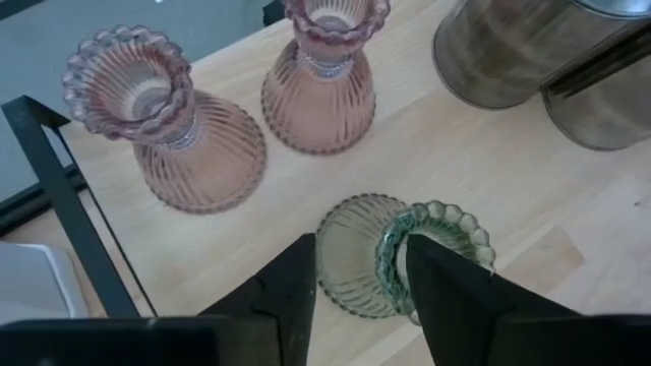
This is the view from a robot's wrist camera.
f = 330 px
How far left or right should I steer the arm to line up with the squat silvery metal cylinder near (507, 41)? Right by 2.9 inches.
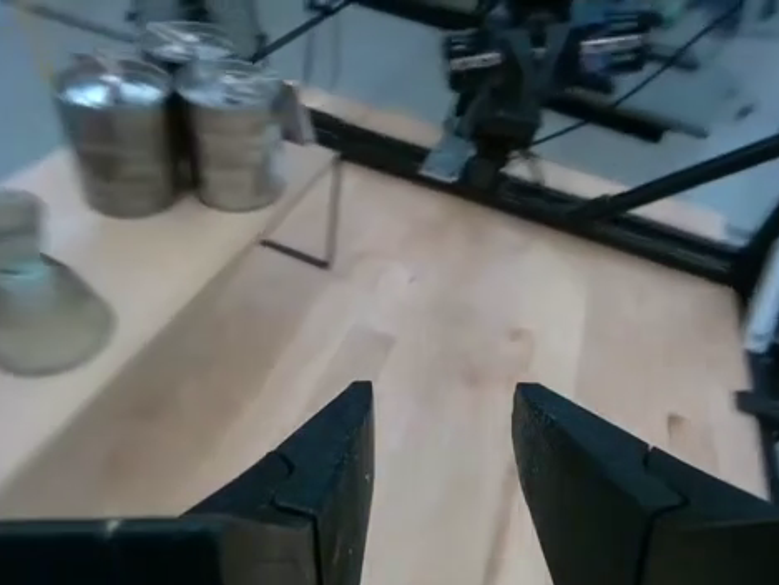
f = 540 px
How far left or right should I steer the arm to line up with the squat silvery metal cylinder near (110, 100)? Left by 7.8 inches.
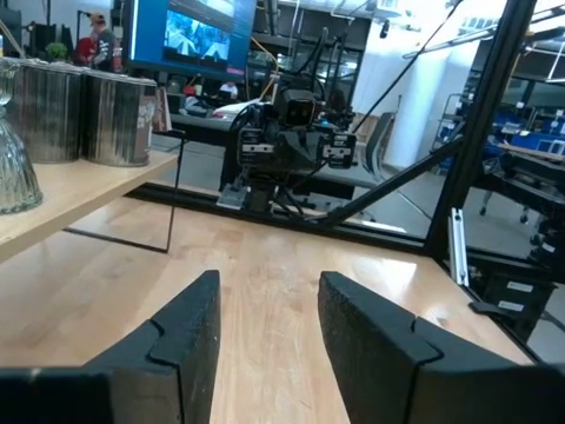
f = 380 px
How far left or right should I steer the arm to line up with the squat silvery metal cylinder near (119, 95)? Left by 4.9 inches.
